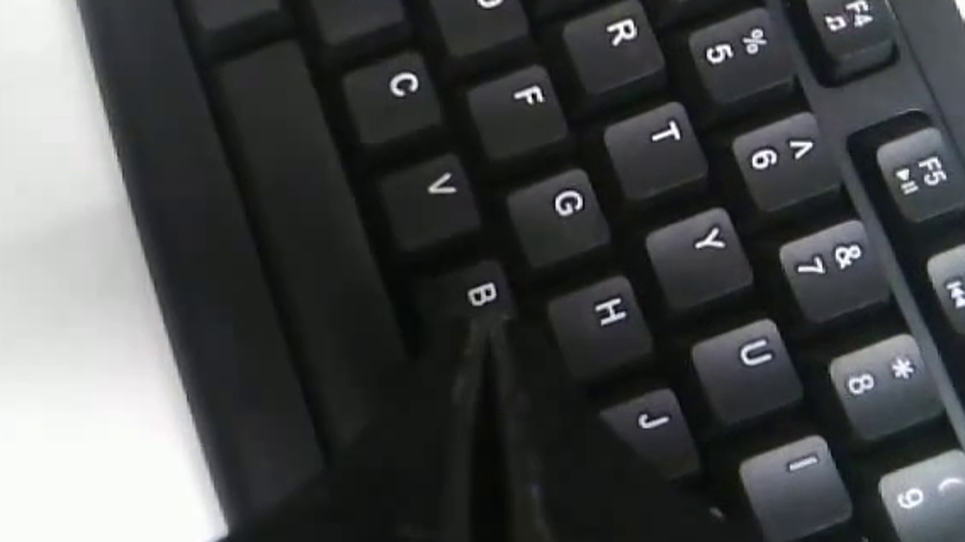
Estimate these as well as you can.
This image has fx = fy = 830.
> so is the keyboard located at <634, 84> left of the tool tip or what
No.
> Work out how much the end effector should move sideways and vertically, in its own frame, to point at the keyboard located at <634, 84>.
Right 2.5 centimetres; up 4.1 centimetres.
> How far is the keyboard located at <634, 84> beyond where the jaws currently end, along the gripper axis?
3.6 centimetres.
